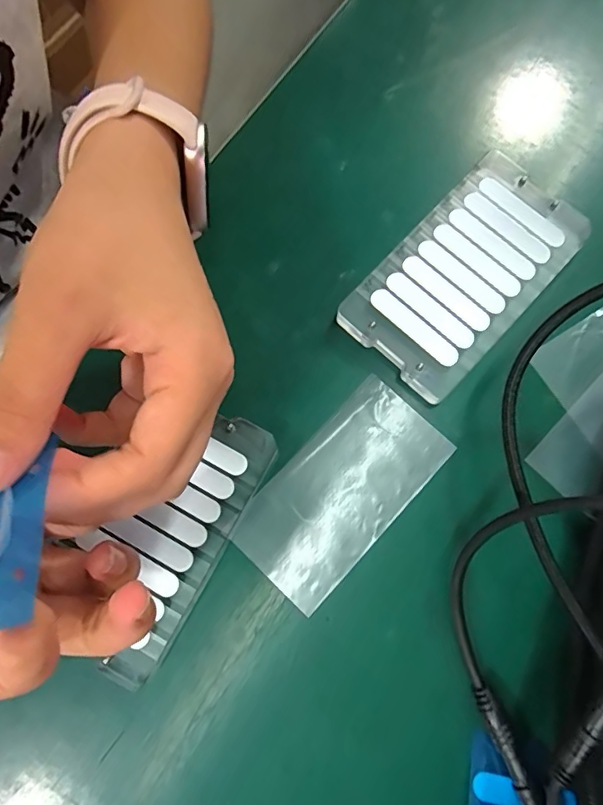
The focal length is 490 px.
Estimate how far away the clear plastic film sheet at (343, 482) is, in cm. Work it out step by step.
Edges: (414, 409), (264, 575)
True size ≈ 10.6 cm
Apparent size = √((414 − 264)² + (575 − 409)²) = 224 px
Depth = focal length × true size / apparent size = 490 × 10.6 / 224 = 23.2 cm
